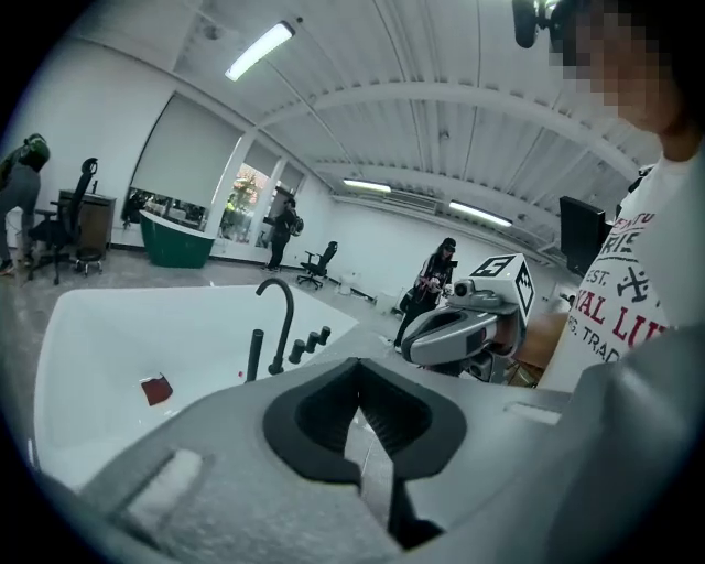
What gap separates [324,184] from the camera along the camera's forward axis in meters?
4.389

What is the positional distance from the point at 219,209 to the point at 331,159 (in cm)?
256.8

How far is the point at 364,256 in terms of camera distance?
4528 millimetres

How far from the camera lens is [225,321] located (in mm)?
850

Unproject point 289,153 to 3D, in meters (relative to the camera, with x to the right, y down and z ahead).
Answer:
(-1.476, -2.870, 3.136)

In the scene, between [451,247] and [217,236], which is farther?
[217,236]

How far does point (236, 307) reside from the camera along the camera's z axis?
92.6 centimetres

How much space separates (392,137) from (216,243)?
3.617 metres

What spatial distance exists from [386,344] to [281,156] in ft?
14.074

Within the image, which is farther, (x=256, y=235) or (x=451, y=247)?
(x=256, y=235)

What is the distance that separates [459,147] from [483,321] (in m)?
2.607

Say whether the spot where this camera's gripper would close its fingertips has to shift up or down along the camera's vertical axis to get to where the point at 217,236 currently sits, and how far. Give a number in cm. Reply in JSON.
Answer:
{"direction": "up", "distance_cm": 88.7}

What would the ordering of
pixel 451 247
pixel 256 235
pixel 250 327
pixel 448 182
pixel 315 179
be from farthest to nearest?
pixel 315 179, pixel 256 235, pixel 448 182, pixel 451 247, pixel 250 327

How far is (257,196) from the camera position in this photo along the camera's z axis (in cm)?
309.1

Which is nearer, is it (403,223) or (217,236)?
(217,236)

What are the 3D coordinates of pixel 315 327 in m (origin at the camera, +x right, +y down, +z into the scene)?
(-0.261, 0.340, 1.099)

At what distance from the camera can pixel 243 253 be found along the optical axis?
10.697ft

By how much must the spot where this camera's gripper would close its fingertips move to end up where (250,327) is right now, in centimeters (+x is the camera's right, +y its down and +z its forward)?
(-72.3, 29.0, 91.1)

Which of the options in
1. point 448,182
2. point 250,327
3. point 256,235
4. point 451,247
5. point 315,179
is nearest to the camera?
point 250,327

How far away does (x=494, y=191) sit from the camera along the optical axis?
2.027 meters

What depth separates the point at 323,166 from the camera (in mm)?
3454

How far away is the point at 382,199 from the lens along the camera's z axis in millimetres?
3926

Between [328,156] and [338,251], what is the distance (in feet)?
8.267

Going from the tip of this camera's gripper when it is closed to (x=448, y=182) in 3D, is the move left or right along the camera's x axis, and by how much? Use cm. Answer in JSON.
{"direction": "right", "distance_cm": 161.7}

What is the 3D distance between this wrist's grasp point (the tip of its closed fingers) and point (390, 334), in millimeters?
2821

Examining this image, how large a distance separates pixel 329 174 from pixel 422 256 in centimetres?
322.0

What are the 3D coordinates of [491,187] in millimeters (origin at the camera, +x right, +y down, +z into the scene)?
(2247, -1477, 2028)
